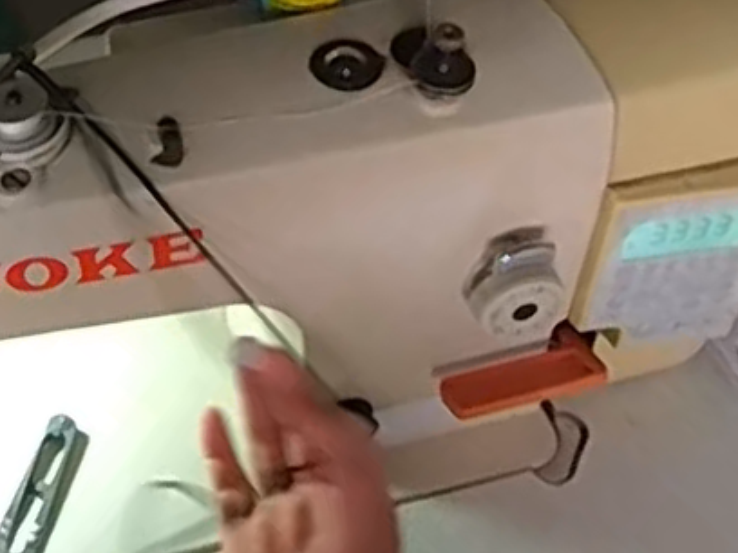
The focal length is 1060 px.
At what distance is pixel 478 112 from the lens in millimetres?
432

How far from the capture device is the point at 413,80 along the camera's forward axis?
42.0 cm

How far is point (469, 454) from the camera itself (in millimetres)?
587

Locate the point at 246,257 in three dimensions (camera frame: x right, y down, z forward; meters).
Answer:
(-0.050, -0.008, 0.432)

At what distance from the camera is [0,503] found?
54.5cm

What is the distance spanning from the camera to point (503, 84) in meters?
0.44

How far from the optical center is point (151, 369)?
0.58 meters

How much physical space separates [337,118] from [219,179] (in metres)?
0.05

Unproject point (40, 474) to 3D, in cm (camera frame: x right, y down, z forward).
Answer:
(-17.2, 10.3, 55.5)

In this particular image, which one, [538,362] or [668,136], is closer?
[668,136]

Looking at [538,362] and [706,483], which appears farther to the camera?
[706,483]

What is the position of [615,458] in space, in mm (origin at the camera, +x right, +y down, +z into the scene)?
(122, 89, 595)

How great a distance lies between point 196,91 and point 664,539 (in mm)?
319

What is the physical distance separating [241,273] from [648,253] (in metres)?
0.18

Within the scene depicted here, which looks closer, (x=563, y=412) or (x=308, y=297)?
(x=308, y=297)

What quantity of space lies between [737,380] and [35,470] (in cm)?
37.7

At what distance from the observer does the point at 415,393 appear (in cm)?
55.7

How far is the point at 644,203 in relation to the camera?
18.73 inches

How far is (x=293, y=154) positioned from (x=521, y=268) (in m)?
0.11

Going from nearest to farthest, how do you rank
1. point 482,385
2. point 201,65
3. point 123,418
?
point 201,65 < point 482,385 < point 123,418

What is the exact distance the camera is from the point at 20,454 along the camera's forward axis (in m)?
0.56

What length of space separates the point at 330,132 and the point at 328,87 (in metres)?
0.03

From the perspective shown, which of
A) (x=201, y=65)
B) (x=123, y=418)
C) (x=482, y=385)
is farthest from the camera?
(x=123, y=418)
